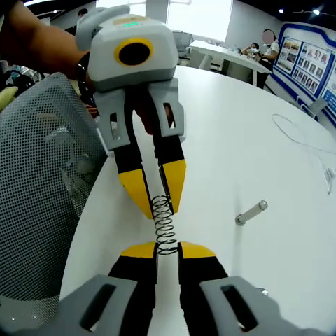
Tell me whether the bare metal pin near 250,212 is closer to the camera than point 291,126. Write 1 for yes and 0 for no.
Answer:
1
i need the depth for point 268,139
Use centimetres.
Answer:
It's about 30.2 cm away.
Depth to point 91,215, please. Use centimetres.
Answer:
Close to 17.2 cm.
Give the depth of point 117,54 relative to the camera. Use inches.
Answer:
The camera is 3.0 in from point 117,54.
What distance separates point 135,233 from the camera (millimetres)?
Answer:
Looks like 165 mm.
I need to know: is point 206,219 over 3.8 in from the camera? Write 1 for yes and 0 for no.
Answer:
1
